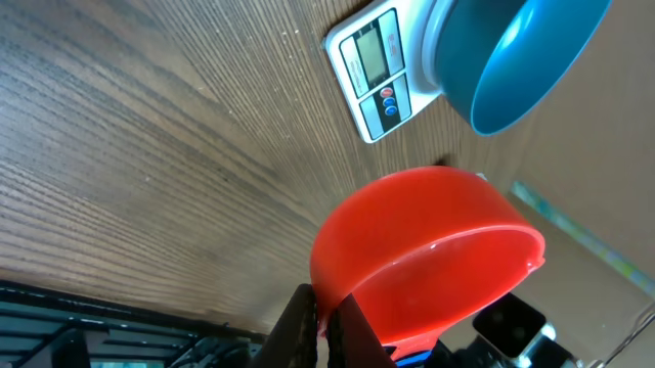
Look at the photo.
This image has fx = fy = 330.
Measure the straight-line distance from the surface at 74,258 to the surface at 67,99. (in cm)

14.0

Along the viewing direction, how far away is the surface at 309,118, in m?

0.318

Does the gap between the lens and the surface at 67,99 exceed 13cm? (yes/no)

Yes

